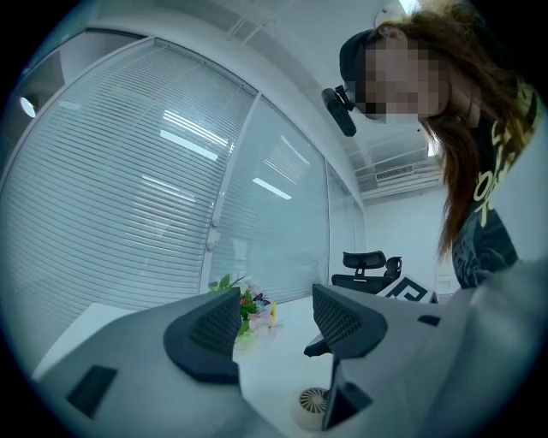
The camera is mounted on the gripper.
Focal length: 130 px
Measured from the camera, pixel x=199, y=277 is 43.8 centimetres away.
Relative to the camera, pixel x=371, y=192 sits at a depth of 281.1 centimetres.
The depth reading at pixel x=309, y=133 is 136.4 centimetres.
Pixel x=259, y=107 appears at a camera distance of 85.2 centimetres.
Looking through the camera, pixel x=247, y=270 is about 59.6 centimetres away.
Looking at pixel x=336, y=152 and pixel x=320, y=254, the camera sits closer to pixel x=320, y=254.
